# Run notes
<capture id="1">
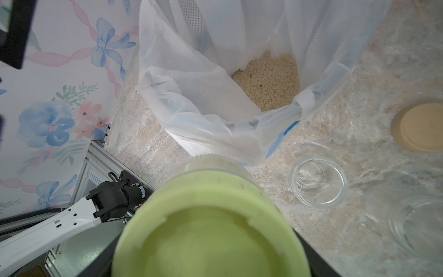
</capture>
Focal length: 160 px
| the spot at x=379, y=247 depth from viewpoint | 12.0in |
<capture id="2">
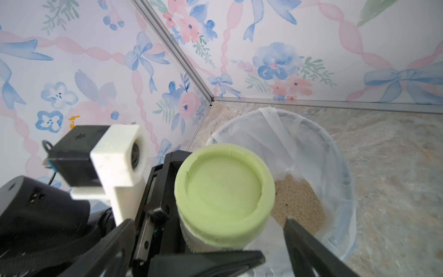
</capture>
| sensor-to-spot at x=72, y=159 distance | 3.7in |
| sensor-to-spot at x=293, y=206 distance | 15.7in |
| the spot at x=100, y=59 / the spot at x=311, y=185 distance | 27.5in |
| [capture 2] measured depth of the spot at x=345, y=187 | 6.9in |
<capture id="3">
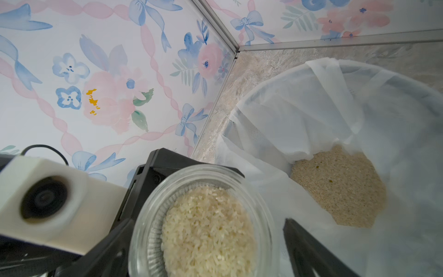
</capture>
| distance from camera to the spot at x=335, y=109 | 8.0in |
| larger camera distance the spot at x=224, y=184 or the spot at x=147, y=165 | the spot at x=147, y=165 |
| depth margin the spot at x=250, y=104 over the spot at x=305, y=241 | 6.6in |
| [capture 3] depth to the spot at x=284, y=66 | 20.9in |
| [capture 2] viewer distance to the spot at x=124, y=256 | 3.3in |
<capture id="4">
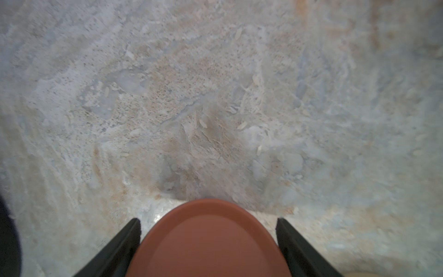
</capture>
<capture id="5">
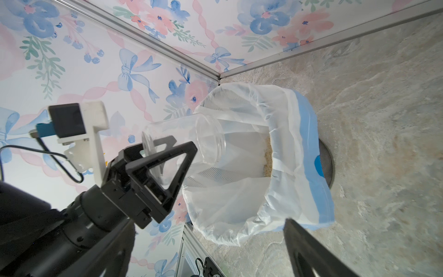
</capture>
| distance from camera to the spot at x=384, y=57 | 12.2in |
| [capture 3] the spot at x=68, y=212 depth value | 3.5in |
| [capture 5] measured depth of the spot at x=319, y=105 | 15.4in |
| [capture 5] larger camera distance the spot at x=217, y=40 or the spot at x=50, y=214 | the spot at x=217, y=40 |
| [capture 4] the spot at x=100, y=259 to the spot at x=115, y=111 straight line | 3.2in |
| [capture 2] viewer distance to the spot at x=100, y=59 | 20.2in |
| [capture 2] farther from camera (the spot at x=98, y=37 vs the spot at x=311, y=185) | the spot at x=98, y=37 |
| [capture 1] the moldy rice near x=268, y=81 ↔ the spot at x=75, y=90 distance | 24.2in |
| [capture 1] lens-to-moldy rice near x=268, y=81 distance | 14.3in |
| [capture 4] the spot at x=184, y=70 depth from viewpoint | 3.9in |
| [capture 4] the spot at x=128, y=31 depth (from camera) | 3.9in |
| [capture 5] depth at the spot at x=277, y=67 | 20.3in |
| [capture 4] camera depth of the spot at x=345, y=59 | 3.5in |
